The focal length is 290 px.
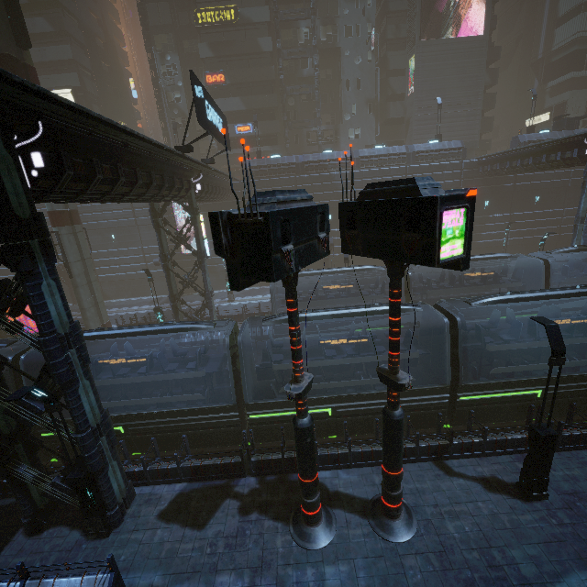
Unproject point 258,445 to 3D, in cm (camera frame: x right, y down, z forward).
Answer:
(-159, 683, 1320)

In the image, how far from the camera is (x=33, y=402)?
802cm

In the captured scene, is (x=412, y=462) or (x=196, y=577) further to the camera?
(x=412, y=462)

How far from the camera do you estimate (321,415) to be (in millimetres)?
11672

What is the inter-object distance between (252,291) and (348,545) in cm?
2709

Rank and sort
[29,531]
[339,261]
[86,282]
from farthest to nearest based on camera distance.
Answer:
1. [339,261]
2. [86,282]
3. [29,531]

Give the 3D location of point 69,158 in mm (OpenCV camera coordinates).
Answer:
(-6053, -3651, 7922)

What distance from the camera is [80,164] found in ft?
27.9

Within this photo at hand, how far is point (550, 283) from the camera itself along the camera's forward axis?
57.3 feet

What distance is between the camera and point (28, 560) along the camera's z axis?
8.66 m

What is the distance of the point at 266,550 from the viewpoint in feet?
27.5

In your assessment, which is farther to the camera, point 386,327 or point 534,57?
point 534,57

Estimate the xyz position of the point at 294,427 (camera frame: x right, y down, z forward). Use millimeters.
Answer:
(36, 3534, 7719)

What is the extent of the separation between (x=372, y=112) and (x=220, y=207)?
26312 mm

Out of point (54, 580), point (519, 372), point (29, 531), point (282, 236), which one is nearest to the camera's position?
point (282, 236)

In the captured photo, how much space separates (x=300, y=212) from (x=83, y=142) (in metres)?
7.20

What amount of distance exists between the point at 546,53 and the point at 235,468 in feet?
251

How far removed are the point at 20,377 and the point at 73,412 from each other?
5.72m

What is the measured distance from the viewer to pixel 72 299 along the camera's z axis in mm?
34406

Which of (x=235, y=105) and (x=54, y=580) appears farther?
(x=235, y=105)

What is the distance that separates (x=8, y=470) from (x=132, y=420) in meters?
3.60

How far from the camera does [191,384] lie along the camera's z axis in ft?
44.7

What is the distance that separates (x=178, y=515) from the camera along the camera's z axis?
9555 mm
